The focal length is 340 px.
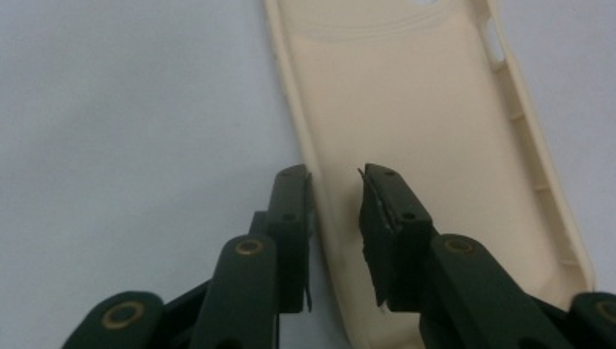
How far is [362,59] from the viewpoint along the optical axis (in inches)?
4.21

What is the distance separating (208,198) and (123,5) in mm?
70

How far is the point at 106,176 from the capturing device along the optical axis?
10.0 cm

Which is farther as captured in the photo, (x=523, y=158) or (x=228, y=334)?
(x=523, y=158)

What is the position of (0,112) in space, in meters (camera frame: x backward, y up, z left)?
(-0.098, 0.018, 0.091)

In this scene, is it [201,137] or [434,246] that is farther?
[201,137]

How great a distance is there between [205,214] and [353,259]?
0.152 feet

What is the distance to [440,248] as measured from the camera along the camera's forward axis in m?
0.069

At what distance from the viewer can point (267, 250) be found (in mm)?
67

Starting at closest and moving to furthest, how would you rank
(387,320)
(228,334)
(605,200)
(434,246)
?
(228,334), (434,246), (387,320), (605,200)

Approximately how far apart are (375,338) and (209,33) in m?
0.108

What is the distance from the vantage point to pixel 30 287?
92 mm

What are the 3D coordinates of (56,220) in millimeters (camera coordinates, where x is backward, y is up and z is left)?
(-96, -13, 73)

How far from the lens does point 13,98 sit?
3.89 inches

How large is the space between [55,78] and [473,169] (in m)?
0.133

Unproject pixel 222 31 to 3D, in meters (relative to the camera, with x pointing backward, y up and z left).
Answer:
(-0.113, 0.048, 0.029)

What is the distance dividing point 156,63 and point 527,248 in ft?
0.430

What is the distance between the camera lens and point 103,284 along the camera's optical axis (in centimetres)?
9.5

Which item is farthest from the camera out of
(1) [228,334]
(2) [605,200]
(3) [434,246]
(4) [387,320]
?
(2) [605,200]

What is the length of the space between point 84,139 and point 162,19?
4.6cm

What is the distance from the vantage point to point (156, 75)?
0.107 m

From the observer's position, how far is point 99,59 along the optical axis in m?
0.105

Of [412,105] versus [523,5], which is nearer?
[412,105]
